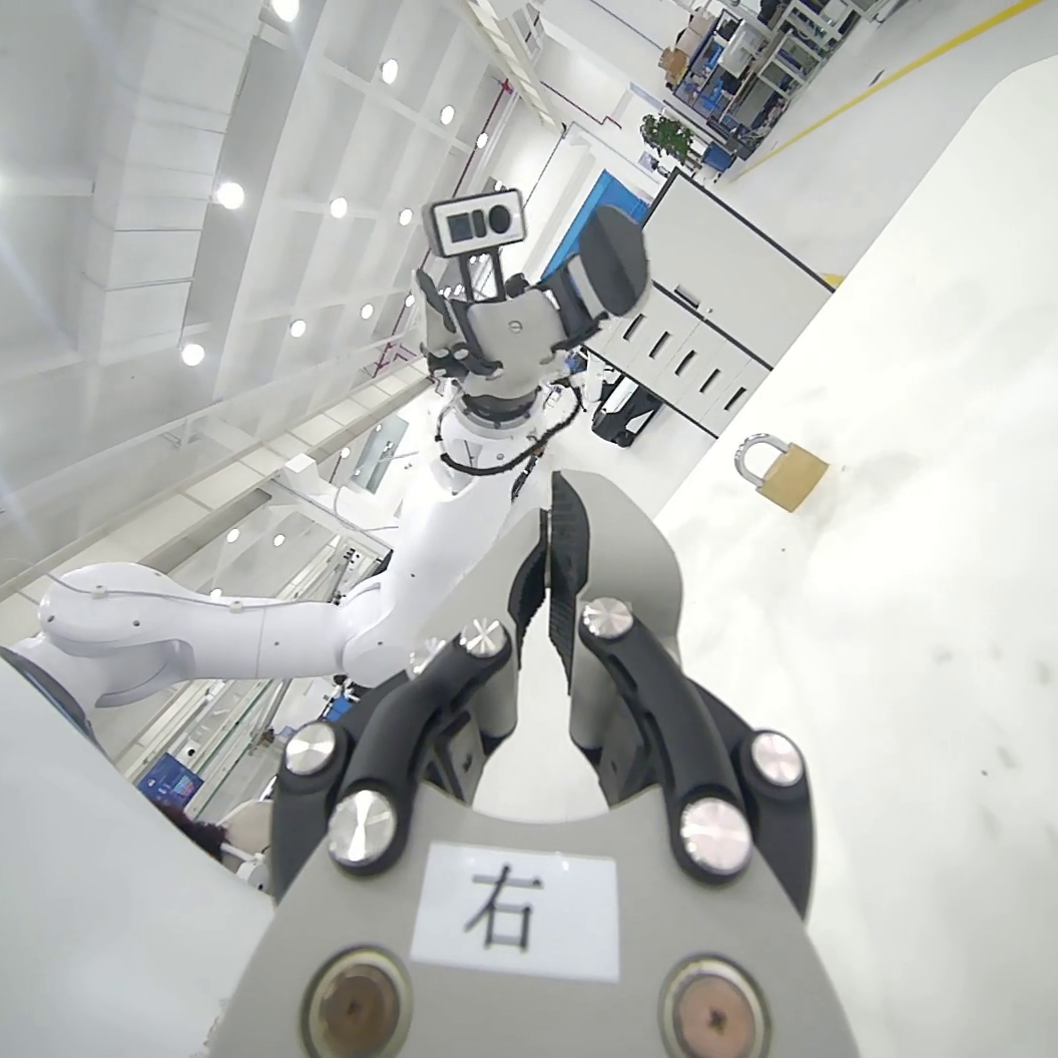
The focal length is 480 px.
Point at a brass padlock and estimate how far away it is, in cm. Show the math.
Position in the image: (792, 475)
Opposite edges: (759, 492), (792, 444)
Apparent size = sqrt((792 - 759)**2 + (492 - 444)**2) = 58 px
Real size ~ 3.9 cm
Depth = focal length * real size / apparent size = 480 * 3.9 / 58 = 32.3 cm
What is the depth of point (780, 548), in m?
0.334
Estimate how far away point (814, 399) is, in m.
0.397
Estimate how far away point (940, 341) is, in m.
0.289
